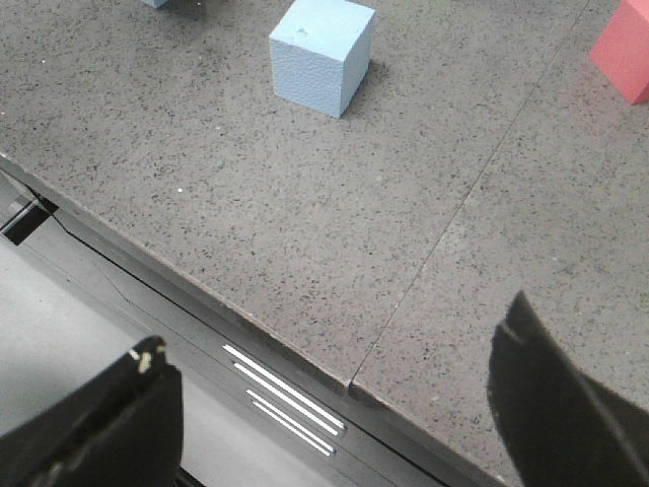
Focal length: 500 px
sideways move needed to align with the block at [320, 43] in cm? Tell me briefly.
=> 0.5 cm to the left, roughly.
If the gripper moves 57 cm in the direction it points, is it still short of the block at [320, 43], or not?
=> no
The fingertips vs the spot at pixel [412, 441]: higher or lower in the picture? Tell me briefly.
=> In the picture, the fingertips appear higher than the spot at pixel [412, 441].
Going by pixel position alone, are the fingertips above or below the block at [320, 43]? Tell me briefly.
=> In the frame, the fingertips are below the block at [320, 43].
